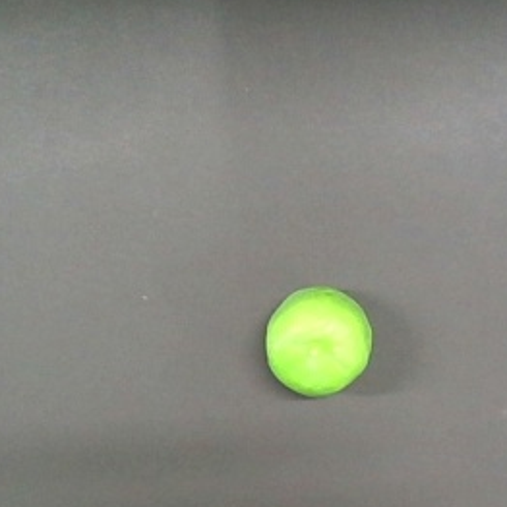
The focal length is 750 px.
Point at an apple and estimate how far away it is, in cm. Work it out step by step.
Position in the image: (320, 339)
Endpoints: (318, 287), (318, 397)
Size in pixels = 397 - 287 = 110 px
Real size ~ 7.7 cm
Depth = focal length * real size / size in pixels = 750 * 7.7 / 110 = 52.5 cm
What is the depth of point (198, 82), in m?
0.547
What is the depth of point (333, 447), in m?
0.599
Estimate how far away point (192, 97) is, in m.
0.549
